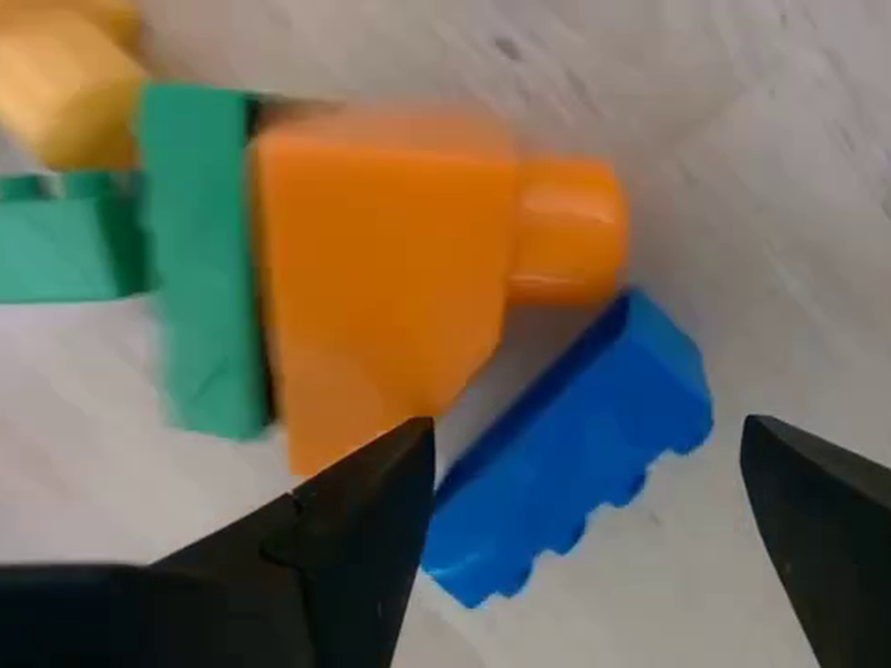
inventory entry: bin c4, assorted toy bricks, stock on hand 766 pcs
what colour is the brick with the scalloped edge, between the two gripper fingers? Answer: blue
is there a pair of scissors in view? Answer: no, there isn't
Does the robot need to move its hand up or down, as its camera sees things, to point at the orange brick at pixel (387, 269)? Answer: Go up.
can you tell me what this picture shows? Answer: some colourful toy bricks in orange, green, blue and yellow lie on a pale surface, with dark gripper fingers at the bottom.
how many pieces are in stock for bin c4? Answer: bin c4 has 766 pcs in stock.
